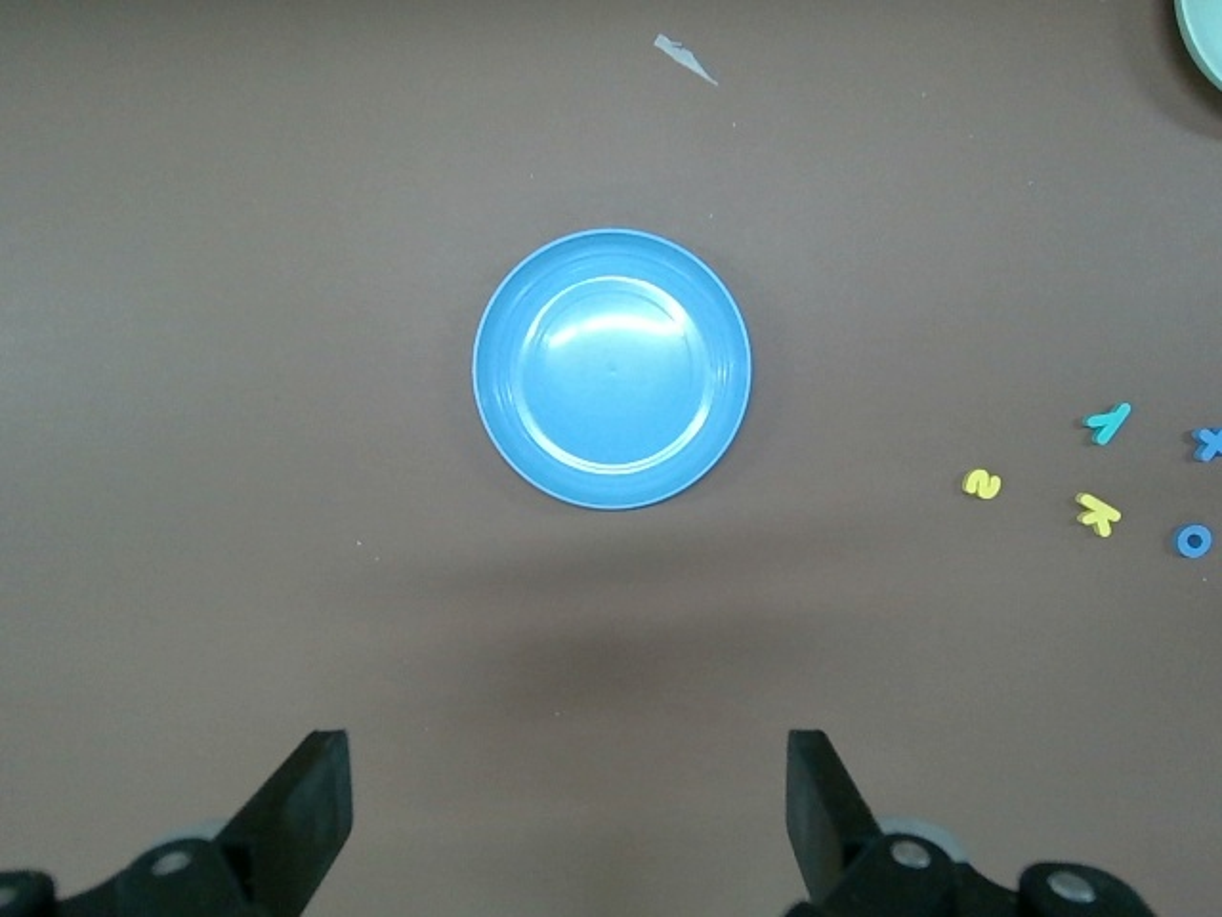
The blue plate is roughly 19.9 cm across.
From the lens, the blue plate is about 54.1 cm away.
